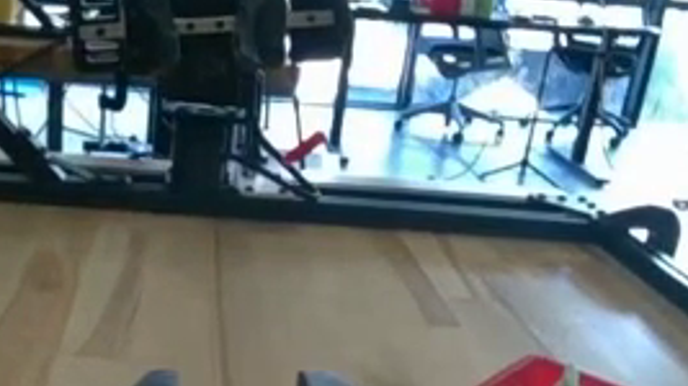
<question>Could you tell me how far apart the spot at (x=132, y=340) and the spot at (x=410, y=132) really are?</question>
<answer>4374 millimeters</answer>
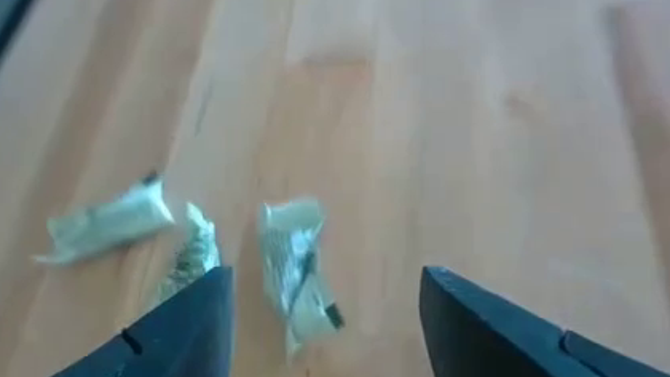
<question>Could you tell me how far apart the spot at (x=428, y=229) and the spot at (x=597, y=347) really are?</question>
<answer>103 millimeters</answer>
